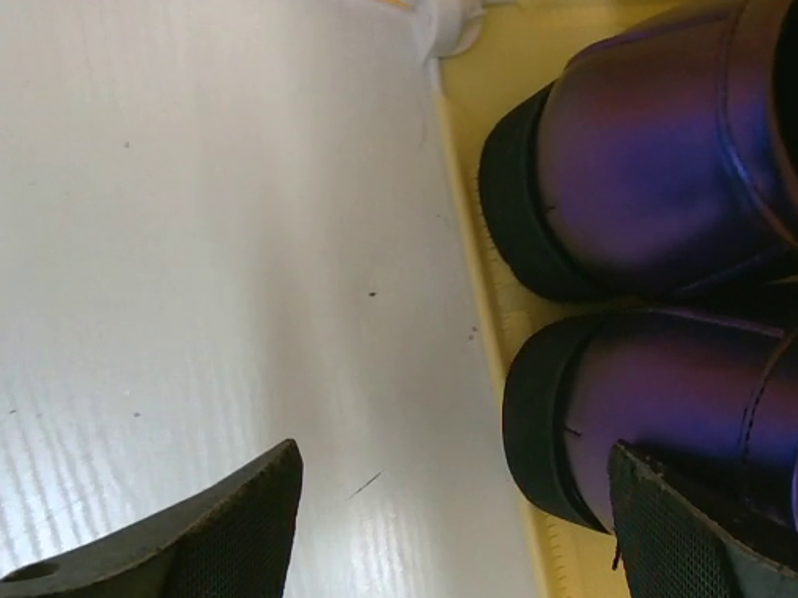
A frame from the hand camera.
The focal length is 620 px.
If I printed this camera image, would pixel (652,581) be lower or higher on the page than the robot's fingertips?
lower
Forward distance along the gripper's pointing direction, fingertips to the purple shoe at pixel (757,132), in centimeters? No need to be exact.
3
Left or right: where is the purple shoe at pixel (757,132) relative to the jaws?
right
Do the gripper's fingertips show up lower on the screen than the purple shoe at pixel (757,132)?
yes
